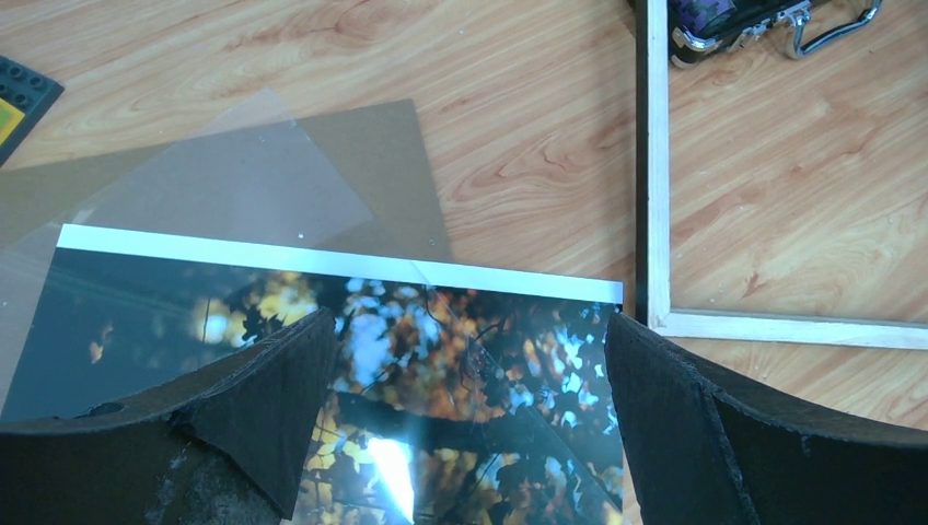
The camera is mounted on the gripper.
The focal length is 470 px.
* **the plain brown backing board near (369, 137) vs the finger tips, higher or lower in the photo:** higher
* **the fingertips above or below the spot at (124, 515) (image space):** above
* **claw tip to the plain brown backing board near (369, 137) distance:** 0.25 metres
